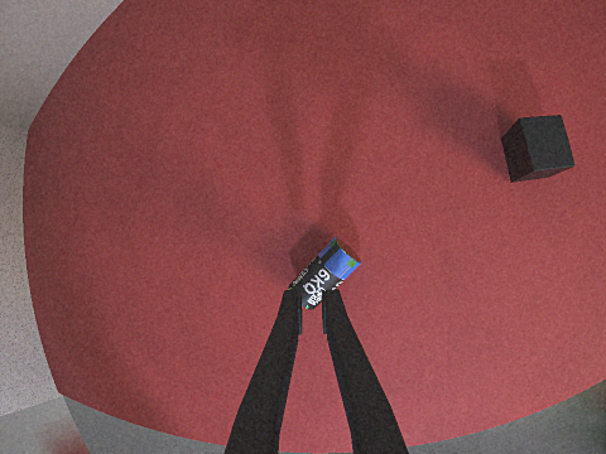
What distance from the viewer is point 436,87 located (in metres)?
0.18

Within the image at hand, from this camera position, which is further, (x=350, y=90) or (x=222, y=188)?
(x=222, y=188)

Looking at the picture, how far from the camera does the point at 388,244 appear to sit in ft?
0.65

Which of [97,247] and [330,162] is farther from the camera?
[97,247]

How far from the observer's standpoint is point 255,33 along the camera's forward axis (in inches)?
9.65

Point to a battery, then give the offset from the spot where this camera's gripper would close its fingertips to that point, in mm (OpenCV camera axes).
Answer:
(325,273), offset (10, -14, 25)

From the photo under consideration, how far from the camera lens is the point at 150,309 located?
28.9cm

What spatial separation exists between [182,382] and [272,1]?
43.7 centimetres

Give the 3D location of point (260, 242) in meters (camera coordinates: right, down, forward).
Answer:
(-0.035, 0.013, 0.235)

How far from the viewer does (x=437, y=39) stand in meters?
0.18

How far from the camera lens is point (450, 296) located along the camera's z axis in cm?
18.1

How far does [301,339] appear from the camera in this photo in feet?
0.73

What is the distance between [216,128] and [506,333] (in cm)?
30.8

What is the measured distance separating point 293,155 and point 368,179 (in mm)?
64

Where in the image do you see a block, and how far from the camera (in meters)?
[537, 148], 0.123 meters

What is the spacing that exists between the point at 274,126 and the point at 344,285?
0.14 metres

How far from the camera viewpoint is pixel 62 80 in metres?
0.46

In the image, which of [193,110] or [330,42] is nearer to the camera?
[330,42]

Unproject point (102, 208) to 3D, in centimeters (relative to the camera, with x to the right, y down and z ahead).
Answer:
(-28.2, -2.6, 33.1)
